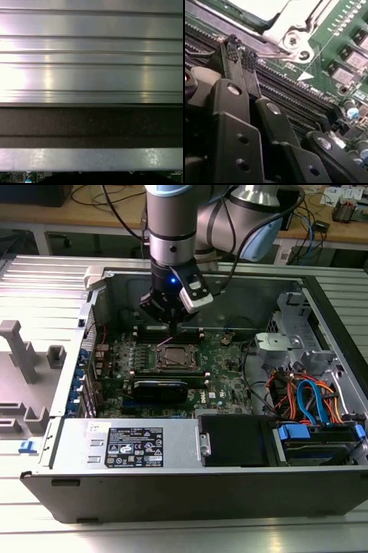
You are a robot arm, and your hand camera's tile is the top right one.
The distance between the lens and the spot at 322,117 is 212 mm.
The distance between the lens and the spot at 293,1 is 170 mm.
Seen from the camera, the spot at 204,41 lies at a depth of 181 mm.
